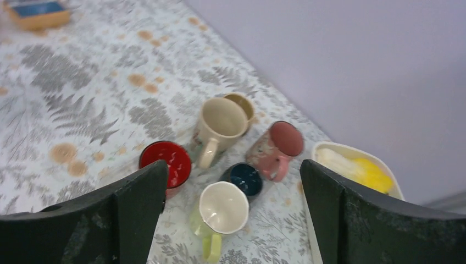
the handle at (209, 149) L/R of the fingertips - Left.
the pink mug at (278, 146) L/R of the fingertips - Right.
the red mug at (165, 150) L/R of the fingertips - Left.
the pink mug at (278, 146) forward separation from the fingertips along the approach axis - 220 mm.
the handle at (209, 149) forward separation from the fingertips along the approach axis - 158 mm.
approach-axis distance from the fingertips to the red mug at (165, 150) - 162 mm.
